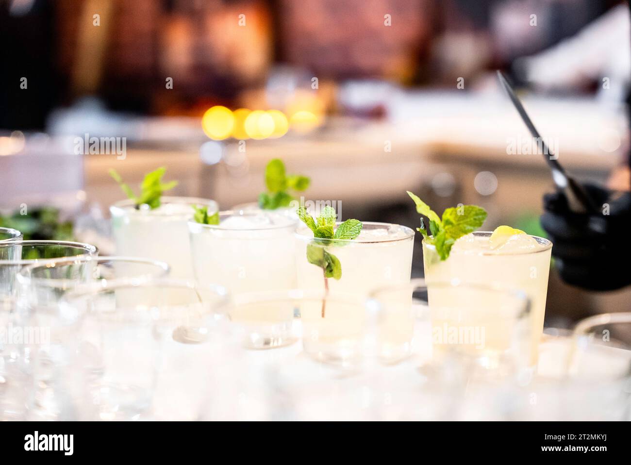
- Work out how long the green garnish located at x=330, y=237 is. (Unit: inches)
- 2.9 inches
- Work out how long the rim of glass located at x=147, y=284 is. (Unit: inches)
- 3.6 inches
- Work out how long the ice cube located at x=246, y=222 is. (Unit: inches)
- 1.5 inches
